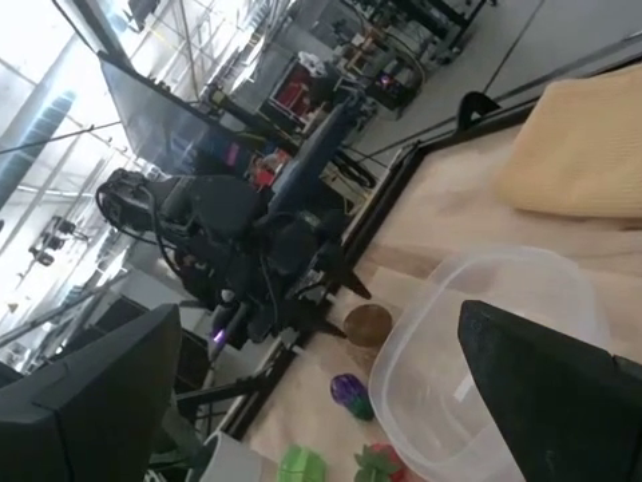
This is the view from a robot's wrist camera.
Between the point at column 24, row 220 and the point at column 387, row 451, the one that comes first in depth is the point at column 387, row 451.
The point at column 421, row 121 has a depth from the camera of four hundred thirty-three centimetres.
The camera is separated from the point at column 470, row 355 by eleven centimetres.
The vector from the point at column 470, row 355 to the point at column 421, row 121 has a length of four hundred forty-nine centimetres.
